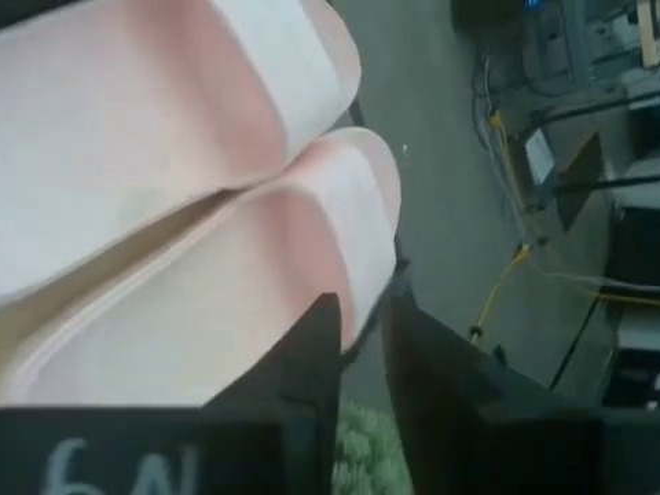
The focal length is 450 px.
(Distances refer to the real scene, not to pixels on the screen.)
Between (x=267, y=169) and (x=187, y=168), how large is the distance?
3.5 centimetres

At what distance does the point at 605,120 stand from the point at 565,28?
191.5 cm

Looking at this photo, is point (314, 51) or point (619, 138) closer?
point (314, 51)

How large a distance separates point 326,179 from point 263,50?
61 millimetres

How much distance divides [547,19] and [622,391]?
363.5cm

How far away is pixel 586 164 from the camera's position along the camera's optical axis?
12.326ft

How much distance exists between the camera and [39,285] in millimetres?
146

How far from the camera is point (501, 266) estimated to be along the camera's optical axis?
115.69 inches

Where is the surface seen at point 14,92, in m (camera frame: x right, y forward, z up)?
(-0.102, 0.143, 0.050)

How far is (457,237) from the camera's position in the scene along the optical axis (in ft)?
8.365

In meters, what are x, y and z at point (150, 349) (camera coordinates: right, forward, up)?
(-0.072, 0.180, -0.041)

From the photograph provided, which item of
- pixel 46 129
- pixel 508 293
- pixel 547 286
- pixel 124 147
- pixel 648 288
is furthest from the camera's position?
pixel 648 288

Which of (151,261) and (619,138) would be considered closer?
(151,261)

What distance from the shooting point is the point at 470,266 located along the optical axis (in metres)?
2.651

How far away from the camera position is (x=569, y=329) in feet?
12.616

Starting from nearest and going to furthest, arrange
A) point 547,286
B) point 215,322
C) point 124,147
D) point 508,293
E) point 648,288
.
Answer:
1. point 124,147
2. point 215,322
3. point 508,293
4. point 547,286
5. point 648,288

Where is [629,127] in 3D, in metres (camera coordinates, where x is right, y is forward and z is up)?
(3.069, 4.650, 1.236)

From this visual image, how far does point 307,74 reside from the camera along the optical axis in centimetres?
20.2

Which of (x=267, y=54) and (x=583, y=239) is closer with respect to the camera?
(x=267, y=54)

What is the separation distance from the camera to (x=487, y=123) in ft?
9.346

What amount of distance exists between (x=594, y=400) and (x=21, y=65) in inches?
201.16

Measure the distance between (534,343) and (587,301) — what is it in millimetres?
1280

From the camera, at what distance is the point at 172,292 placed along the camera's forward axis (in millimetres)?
187
